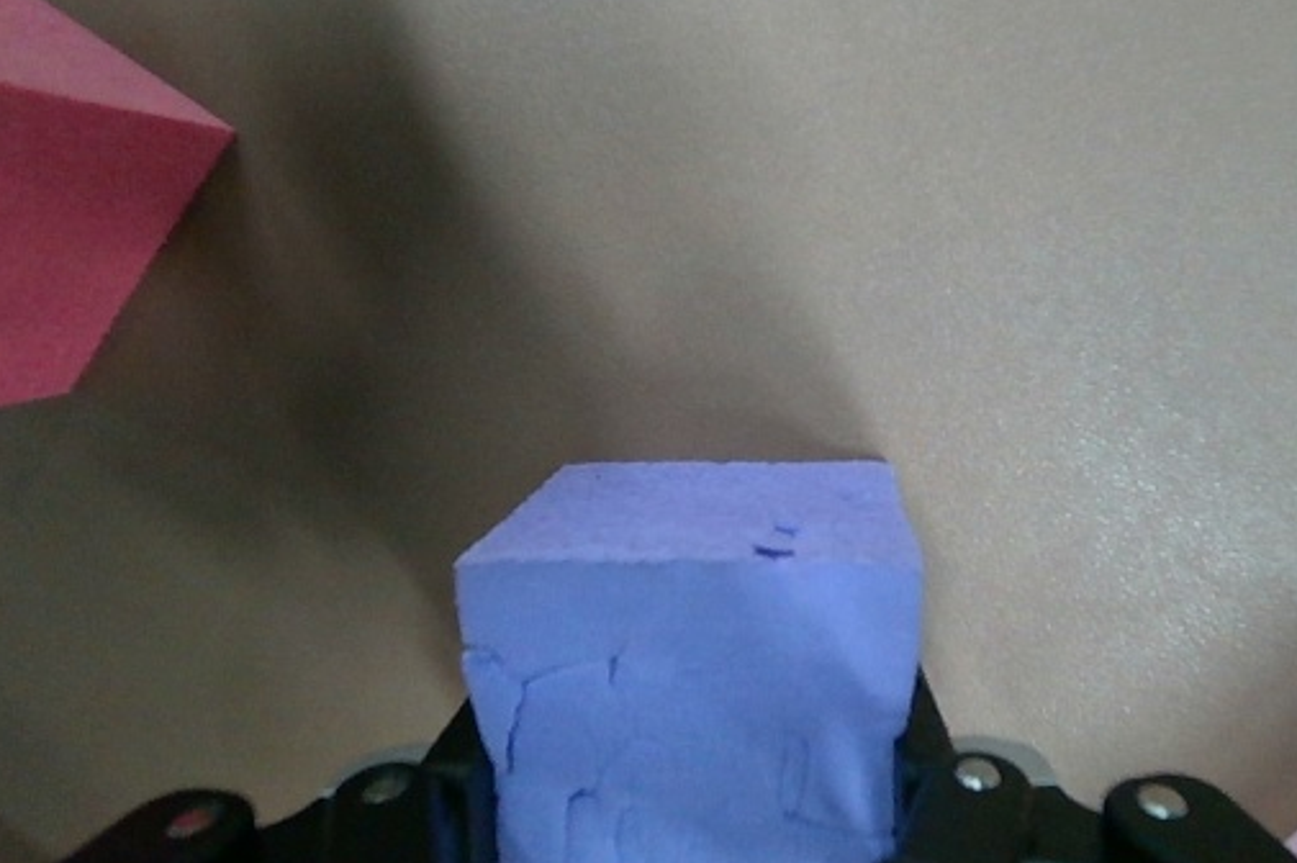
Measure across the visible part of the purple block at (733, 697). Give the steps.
Actual span ≈ 5.3 cm
Edges: (473, 697), (907, 697)
Span in pixels = 907 - 473 = 434 px
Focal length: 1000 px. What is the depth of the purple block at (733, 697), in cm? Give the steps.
Distance = focal length · actual span / span in pixels = 1000 · 5.3 / 434 = 12.2 cm
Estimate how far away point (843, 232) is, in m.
0.177
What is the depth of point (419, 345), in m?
0.181
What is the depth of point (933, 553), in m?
0.179
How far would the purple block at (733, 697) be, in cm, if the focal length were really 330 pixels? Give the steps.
Distance = focal length · actual span / span in pixels = 330 · 5.3 / 434 = 4.0 cm
